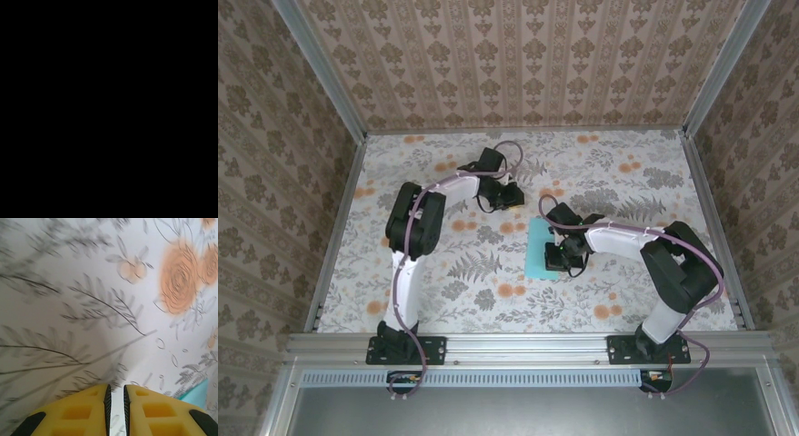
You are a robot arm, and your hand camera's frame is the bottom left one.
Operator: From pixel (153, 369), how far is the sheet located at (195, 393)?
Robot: 74 millimetres.
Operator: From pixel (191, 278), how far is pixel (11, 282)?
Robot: 112 millimetres.
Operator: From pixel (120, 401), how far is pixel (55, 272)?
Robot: 79 millimetres.
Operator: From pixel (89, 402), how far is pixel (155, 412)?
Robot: 27 millimetres.
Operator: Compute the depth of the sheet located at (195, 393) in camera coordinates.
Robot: 159 millimetres.
